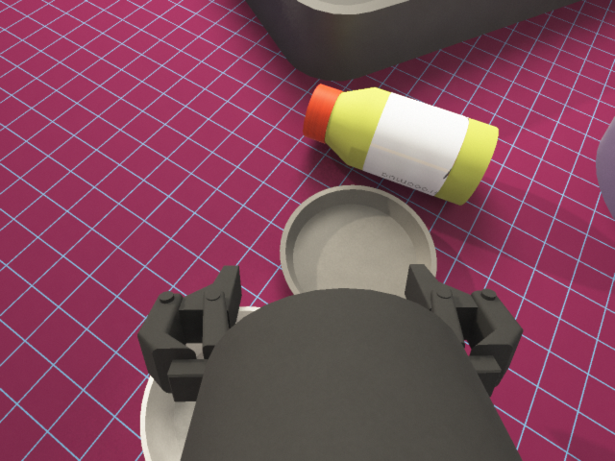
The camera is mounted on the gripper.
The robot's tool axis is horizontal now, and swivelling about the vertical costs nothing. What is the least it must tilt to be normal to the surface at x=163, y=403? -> approximately 7 deg
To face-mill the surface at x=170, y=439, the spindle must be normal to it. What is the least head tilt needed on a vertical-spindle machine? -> approximately 79 deg
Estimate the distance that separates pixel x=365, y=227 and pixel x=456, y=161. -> approximately 0.06m
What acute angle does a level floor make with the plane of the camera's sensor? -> approximately 27 deg
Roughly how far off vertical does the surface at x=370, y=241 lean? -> approximately 90 deg
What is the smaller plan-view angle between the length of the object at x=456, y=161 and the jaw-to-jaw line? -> approximately 23 deg
